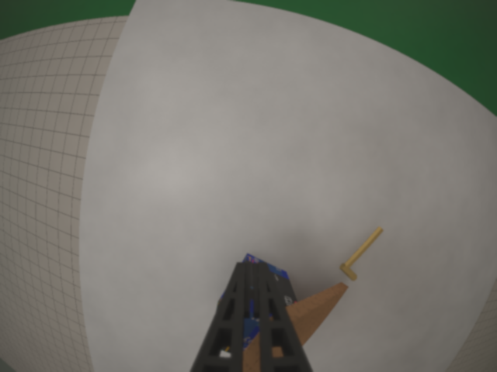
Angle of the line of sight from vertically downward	5 deg
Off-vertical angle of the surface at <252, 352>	48 deg
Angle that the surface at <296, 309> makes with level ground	90 deg
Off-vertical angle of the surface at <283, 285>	0 deg
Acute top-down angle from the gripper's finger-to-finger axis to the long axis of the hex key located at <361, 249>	46 deg
